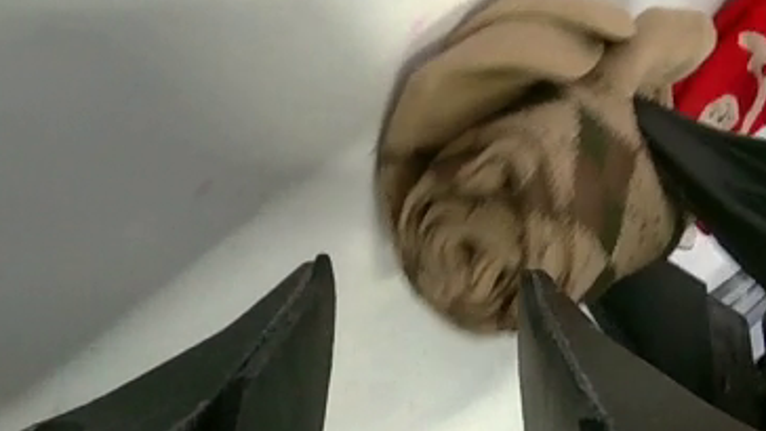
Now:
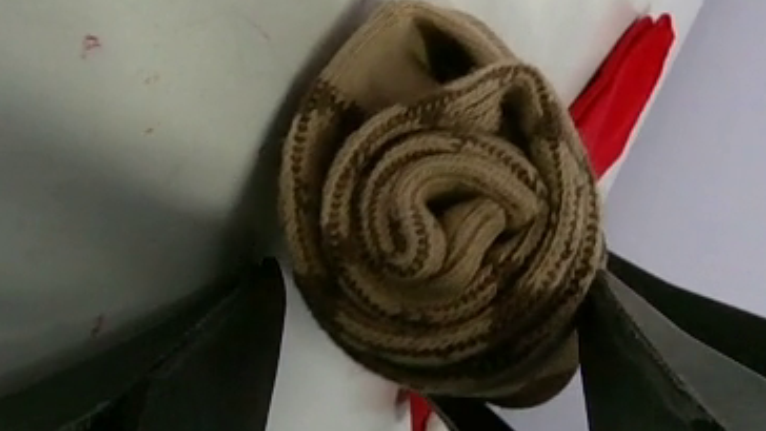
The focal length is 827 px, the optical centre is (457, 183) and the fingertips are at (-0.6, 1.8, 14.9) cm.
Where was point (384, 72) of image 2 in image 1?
[434, 111]
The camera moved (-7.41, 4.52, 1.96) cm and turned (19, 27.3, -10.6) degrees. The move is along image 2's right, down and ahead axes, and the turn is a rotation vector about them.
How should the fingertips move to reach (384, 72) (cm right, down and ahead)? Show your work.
Same point in image 1: (434, 111)
Lens distortion: small
Without the rotation = (434, 111) rotated by (-19, -27.3, 10.6) degrees = (-19, 358)
Parallax in x = -19 − 384 = -403 px
Pixels from centre = -19 − 457 = -476 px
Depth = (focal length × move right − pixels from centre × move ahead) ÷ parallax = (827 × (-7.41) − (-476) × 1.96) ÷ (-403) = (-6128.07 − (-932.96)) ÷ (-403) = -5195.11 ÷ (-403) = 12.9 cm
Right of the camera = (x − centre x) × depth ÷ focal length = (384 − 457) × 12.9 ÷ 827 = -1.1 cm
Down from the camera = (y − centre y) × depth ÷ focal length = (72 − 183) × 12.9 ÷ 827 = -1.7 cm
From the fingertips = (right, down, depth) − fingertips = (-1.1, -1.7, 12.9) − (-0.6, 1.8, 14.9) = (-0.5, -3.5, -2.0) cm
Between the fingers? no
